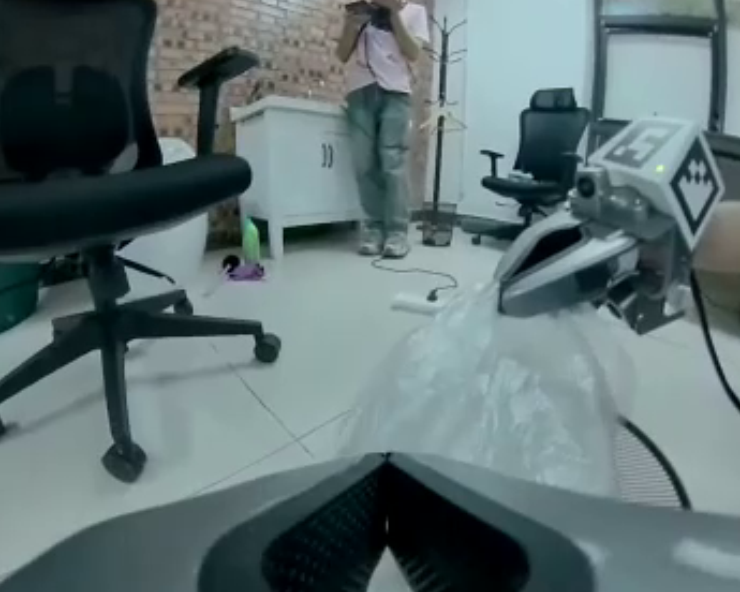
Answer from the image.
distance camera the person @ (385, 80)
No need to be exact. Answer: It's roughly 148 cm from the lens.
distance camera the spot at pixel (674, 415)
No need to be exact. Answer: It's roughly 53 cm from the lens.
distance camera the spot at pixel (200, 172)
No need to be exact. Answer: It's roughly 47 cm from the lens.
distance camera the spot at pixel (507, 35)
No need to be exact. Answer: It's roughly 206 cm from the lens.
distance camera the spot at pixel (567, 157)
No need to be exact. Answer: It's roughly 161 cm from the lens.
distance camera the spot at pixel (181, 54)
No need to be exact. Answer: It's roughly 139 cm from the lens.
